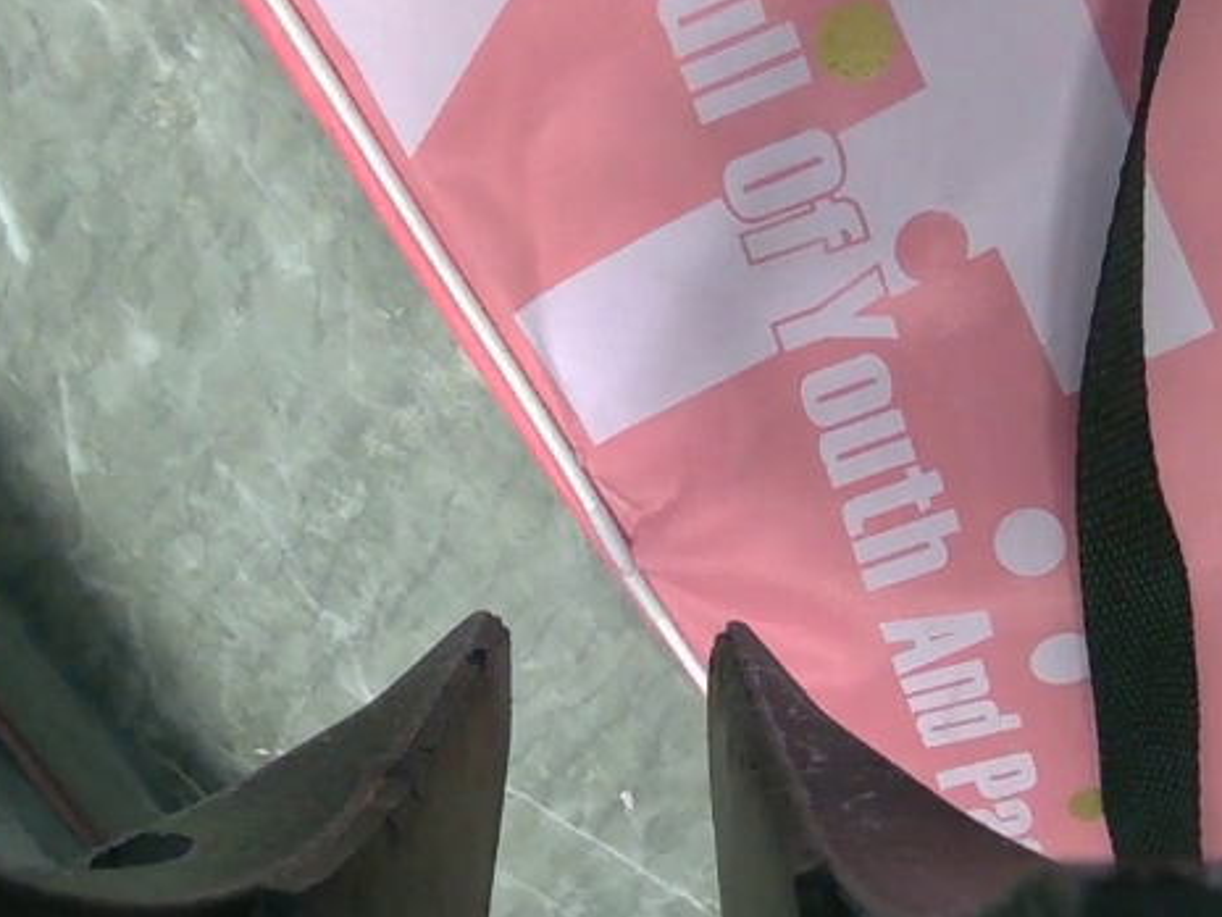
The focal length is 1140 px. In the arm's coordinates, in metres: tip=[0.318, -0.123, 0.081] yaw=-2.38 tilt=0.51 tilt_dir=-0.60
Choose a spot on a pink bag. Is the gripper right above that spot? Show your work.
Pink bag: pixel (726, 101)
Spot straight below the gripper: (661, 481)
Gap right in the image ≈ 0.010 m
Gap up in the image ≈ 0.064 m
Image right, in the arm's axes = (cos(yaw), sin(yaw)) = (cos(-2.38), sin(-2.38)) = (-0.724, -0.690)
Image up, in the arm's axes = (-sin(yaw), cos(yaw)) = (0.690, -0.724)
Move = gap right × image right + gap up × image up = 0.010 × (-0.724, -0.690) + 0.064 × (0.690, -0.724) = (0.037, -0.053) m
New position = tip + move = (0.318, -0.123) + (0.037, -0.053) = (0.355, -0.176) m
Distance to move = √(0.037² + (-0.053)²) = 0.065 m
Lined up (within 0.02 m)? 0.065 ≥ 0.02, so no
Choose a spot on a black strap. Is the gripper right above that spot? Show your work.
Black strap: pixel (1136, 589)
Spot straight below the gripper: (661, 481)
Gap right in the image ≈ 0.083 m
Gap up in the image ≈ -0.014 m
Image right, in the arm's axes = (cos(yaw), sin(yaw)) = (cos(-2.38), sin(-2.38)) = (-0.724, -0.690)
Image up, in the arm's axes = (-sin(yaw), cos(yaw)) = (0.690, -0.724)
Move = gap right × image right + gap up × image up = 0.083 × (-0.724, -0.690) + (-0.014) × (0.690, -0.724) = (-0.070, -0.047) m
New position = tip + move = (0.318, -0.123) + (-0.070, -0.047) = (0.248, -0.170) m
Distance to move = √((-0.070)² + (-0.047)²) = 0.084 m
Lined up (within 0.02 m)? 0.084 ≥ 0.02, so no
